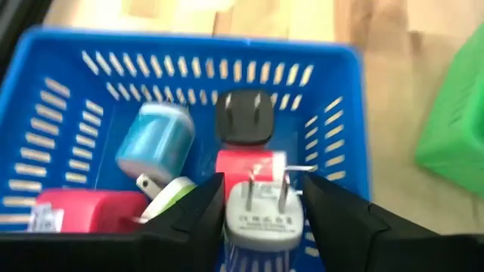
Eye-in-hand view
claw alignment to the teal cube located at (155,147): left 5 cm; up 1 cm
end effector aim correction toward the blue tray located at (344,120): right 3 cm; up 3 cm
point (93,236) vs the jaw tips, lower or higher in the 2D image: lower
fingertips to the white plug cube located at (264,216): 2 cm
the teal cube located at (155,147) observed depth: 12 cm
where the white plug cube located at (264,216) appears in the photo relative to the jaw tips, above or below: below
